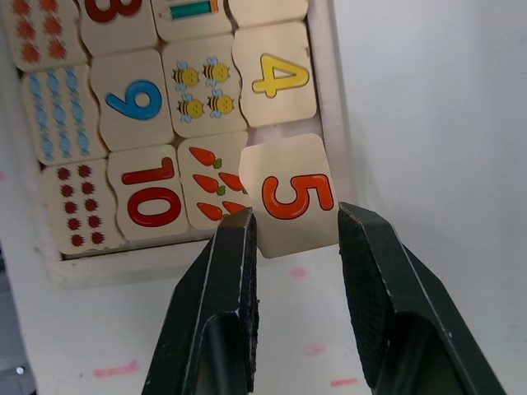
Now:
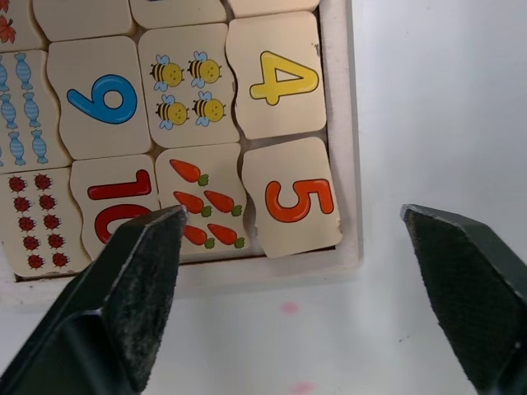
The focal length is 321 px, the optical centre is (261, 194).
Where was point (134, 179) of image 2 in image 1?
[160, 166]
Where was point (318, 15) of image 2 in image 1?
[307, 23]
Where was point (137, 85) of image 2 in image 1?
[161, 87]
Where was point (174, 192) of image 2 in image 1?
[194, 175]
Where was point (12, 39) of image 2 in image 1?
[64, 56]
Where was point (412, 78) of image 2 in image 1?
[389, 69]
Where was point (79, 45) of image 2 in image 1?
[115, 58]
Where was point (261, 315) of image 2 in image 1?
[272, 285]
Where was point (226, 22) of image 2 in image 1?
[232, 33]
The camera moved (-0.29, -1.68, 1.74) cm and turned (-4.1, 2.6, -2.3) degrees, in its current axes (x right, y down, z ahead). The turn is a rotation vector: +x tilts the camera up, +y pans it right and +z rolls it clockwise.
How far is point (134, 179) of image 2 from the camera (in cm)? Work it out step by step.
Match in image 1: (160, 166)
Lens distortion: small
With the camera's turn undone = (160, 166) rotated by (4.1, -2.6, 2.3) degrees = (144, 138)
Parallax in y = 138 - 179 = -41 px
Pixels from centre = 138 - 194 = -56 px
Depth = (focal length · move down - pixels from centre · move ahead) / parallax = (321 · (-1.68) - (-56) · 1.74) / (-41) = (-539.28 - (-97.44)) / (-41) = -441.84 / (-41) = 10.8 cm
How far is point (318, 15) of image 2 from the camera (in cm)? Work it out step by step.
Match in image 1: (307, 23)
Lens distortion: small
With the camera's turn undone = (307, 23) rotated by (4.1, -2.6, 2.3) degrees = (301, -5)
Parallax in y = -5 - 15 = -20 px
Pixels from centre = -5 - 194 = -199 px
Depth = (focal length · move down - pixels from centre · move ahead) / parallax = (321 · (-1.68) - (-199) · 1.74) / (-20) = (-539.28 - (-346.26)) / (-20) = -193.02 / (-20) = 9.7 cm
